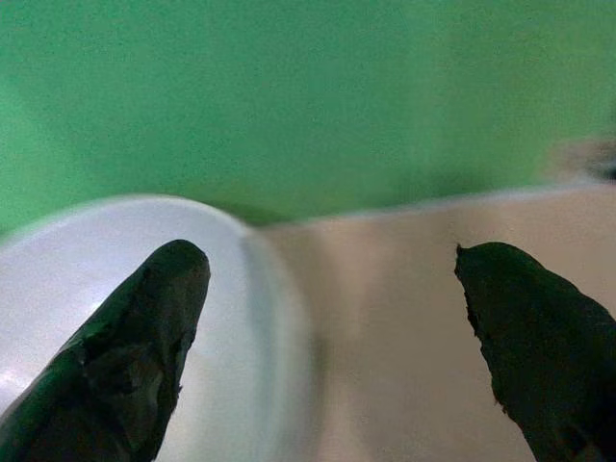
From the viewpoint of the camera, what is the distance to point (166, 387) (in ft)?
0.232

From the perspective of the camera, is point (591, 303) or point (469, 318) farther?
point (469, 318)

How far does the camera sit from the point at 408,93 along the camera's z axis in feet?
0.507

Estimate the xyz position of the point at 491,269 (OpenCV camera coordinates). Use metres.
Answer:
(0.039, 0.009, 0.082)

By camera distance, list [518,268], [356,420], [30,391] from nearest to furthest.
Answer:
[30,391]
[518,268]
[356,420]

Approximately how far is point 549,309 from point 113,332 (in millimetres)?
74

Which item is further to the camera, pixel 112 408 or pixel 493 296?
pixel 493 296

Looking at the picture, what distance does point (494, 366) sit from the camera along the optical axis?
8.3 cm

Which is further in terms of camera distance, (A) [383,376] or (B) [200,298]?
(A) [383,376]

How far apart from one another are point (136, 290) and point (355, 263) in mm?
123

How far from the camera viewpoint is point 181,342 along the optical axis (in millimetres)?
80

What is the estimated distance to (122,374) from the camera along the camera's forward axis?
6.1cm

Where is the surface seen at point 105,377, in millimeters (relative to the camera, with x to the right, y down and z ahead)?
(-31, 23, 59)

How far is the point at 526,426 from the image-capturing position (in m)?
0.073

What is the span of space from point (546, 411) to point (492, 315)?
21mm

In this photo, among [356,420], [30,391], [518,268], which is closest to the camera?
[30,391]

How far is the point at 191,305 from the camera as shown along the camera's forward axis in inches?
3.42

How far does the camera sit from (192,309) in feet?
0.288

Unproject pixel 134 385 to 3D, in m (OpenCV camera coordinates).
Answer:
(-0.028, 0.026, 0.063)

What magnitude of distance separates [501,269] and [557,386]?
0.023m

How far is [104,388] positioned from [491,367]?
7.6cm

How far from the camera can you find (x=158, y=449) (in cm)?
7.0

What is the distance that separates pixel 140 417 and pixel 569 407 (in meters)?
0.070
